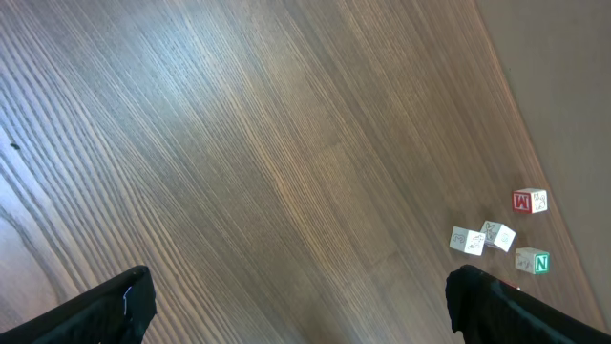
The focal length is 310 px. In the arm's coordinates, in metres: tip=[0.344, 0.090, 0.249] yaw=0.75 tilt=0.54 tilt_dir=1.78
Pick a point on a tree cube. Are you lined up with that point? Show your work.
Tree cube: at (468, 240)
Spot straight below the gripper: (235, 201)
Error right in the picture: about 0.300 m
Error up in the picture: about -0.054 m
Picture right, in the arm's axes = (cos(yaw), sin(yaw)) = (cos(0.75), sin(0.75)) = (0.732, 0.682)
Picture up, in the arm's axes = (-sin(yaw), cos(yaw)) = (-0.682, 0.732)
Move = error right * picture right + error up * picture up = 0.300 * (0.732, 0.682) + (-0.054) * (-0.682, 0.732) = (0.256, 0.165) m
Target = tip + move = (0.344, 0.090) + (0.256, 0.165) = (0.600, 0.255) m
Distance to move = sqrt(0.256^2 + 0.165^2) = 0.305 m
Lined up (within 0.02 m)? 0.305 >= 0.02, so no
